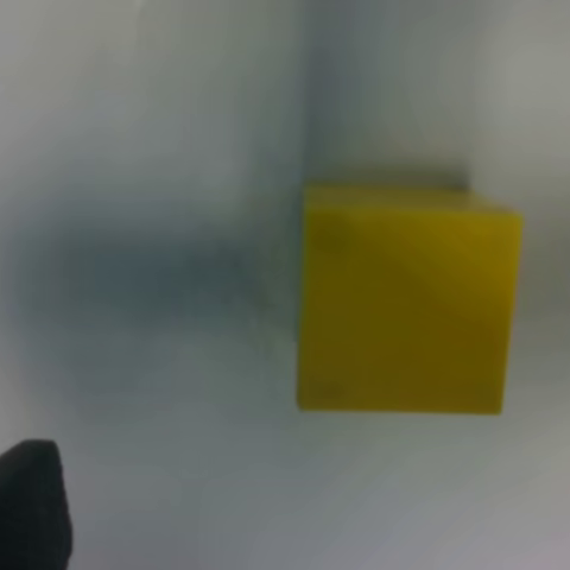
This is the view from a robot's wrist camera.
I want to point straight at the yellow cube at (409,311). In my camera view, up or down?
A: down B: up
B: up
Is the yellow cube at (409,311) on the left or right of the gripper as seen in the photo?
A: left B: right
B: right
